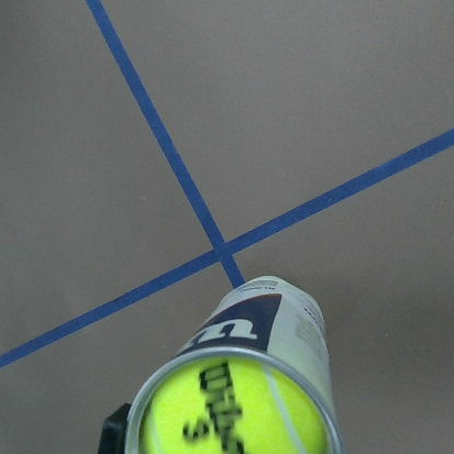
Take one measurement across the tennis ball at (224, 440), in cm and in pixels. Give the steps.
Real span ≈ 6.3 cm
Endpoints: (141, 440), (327, 440)
Span in the image = 327 - 141 = 186 px
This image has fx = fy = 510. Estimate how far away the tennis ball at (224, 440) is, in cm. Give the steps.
Depth = focal length * real span / span in the image = 510 * 6.3 / 186 = 17.3 cm
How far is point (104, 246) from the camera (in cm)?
40.6
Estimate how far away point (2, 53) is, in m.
0.414
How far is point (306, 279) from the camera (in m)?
0.366
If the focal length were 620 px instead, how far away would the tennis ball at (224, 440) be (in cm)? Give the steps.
Depth = focal length * real span / span in the image = 620 * 6.3 / 186 = 21.0 cm
